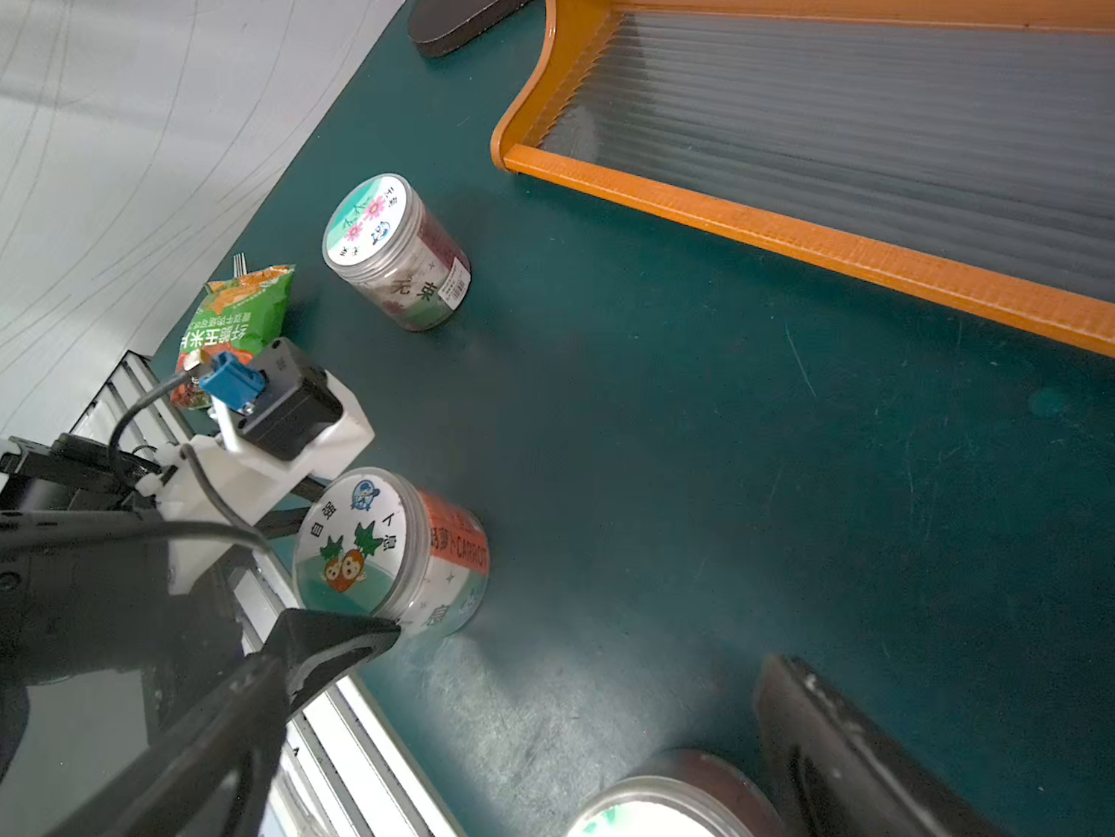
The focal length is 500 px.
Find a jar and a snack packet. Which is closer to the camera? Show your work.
Jar: pixel (389, 250), depth ≈ 36.1 cm
Snack packet: pixel (240, 312), depth ≈ 49.7 cm
Depths: 36.1 < 49.7
Answer: jar
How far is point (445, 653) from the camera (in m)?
0.322
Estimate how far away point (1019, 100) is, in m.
0.294
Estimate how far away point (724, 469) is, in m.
0.291
